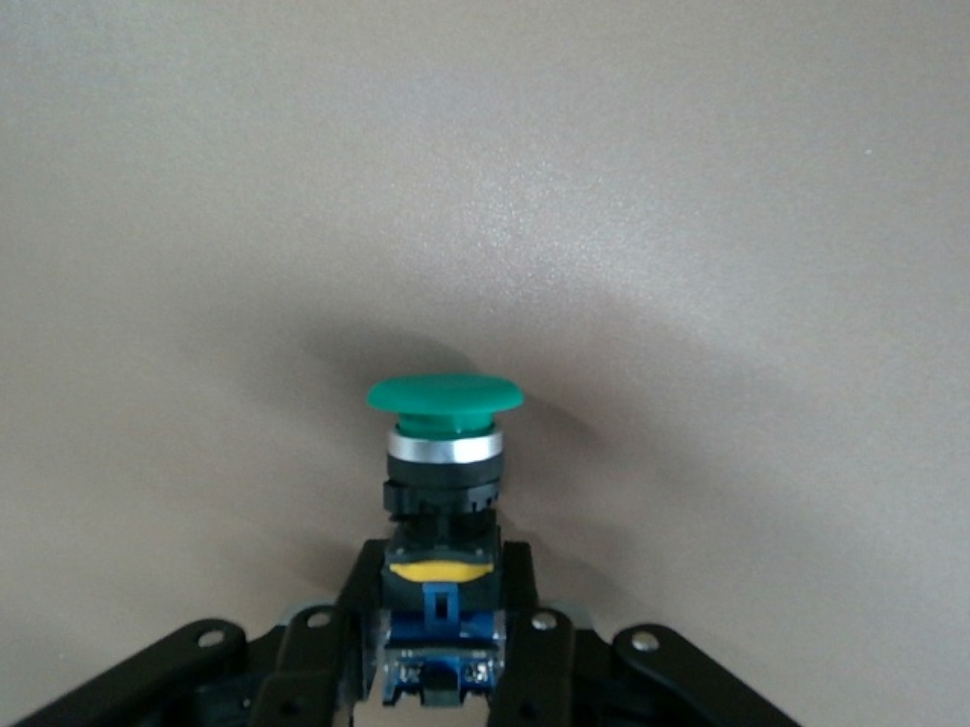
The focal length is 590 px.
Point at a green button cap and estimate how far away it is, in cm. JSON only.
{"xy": [435, 405], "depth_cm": 13.6}
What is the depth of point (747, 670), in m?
0.169
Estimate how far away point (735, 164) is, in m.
0.155
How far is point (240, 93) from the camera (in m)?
0.165
